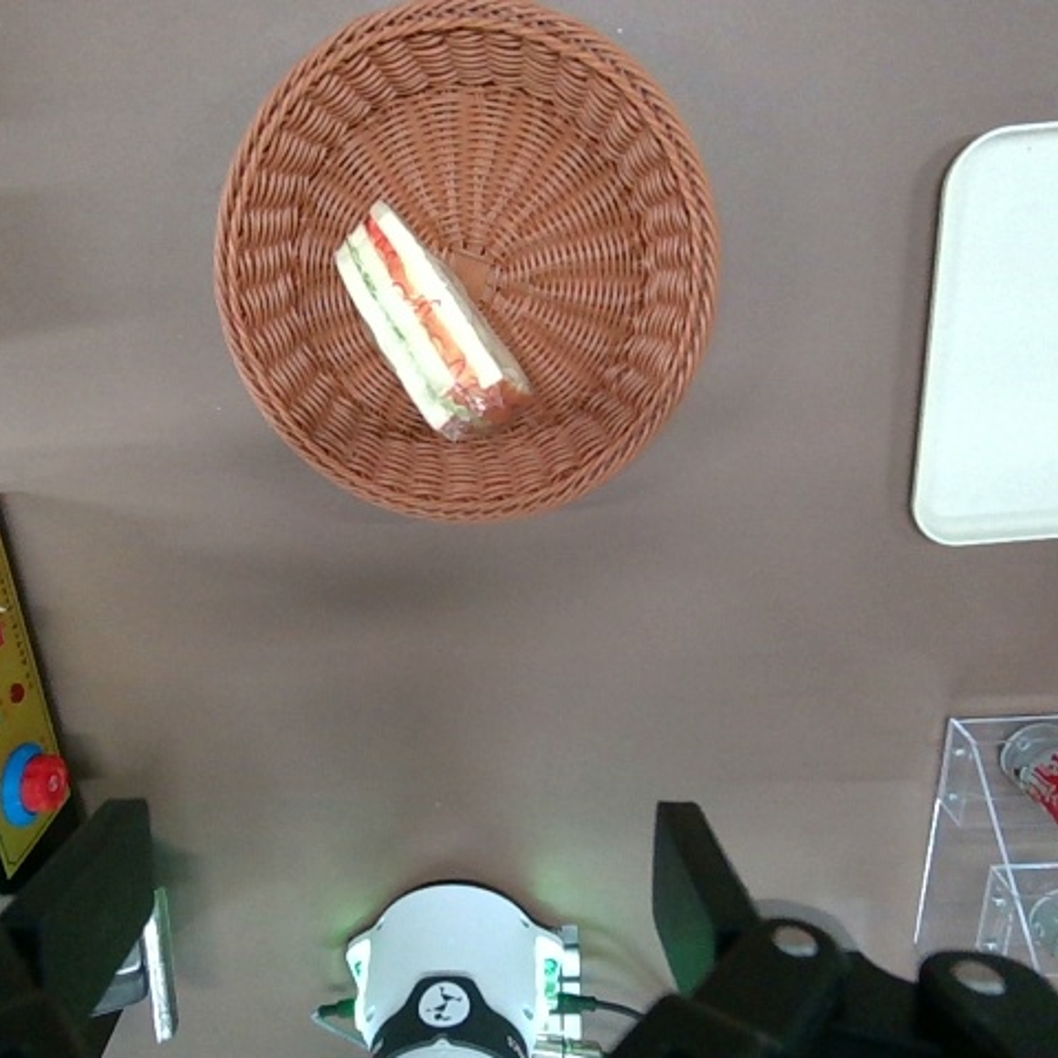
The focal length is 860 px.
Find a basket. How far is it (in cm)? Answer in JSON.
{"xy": [644, 375], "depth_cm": 52.9}
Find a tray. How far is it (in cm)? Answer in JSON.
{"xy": [1052, 331], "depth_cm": 54.7}
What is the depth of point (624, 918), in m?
0.736
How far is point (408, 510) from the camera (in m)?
0.547
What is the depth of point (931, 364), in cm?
55.5
